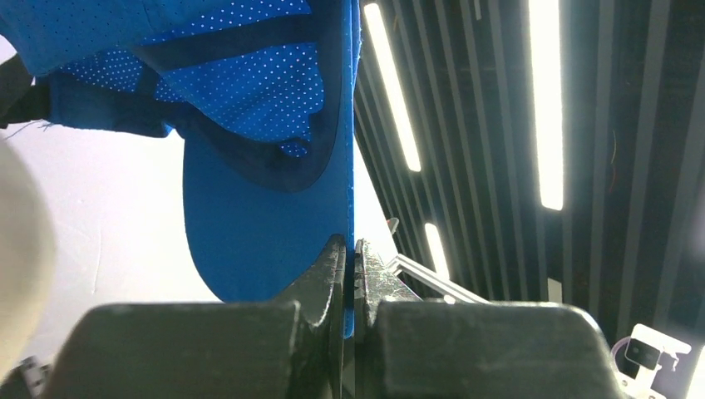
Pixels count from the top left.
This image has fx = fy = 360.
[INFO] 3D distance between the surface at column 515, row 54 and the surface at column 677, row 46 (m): 0.6
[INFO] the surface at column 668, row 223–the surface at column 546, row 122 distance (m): 0.7
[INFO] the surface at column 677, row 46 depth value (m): 1.2
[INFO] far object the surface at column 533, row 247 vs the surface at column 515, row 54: surface at column 533, row 247
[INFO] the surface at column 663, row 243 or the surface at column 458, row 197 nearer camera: surface at column 663, row 243
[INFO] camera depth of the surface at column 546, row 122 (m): 1.7
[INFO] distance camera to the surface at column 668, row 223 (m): 1.6
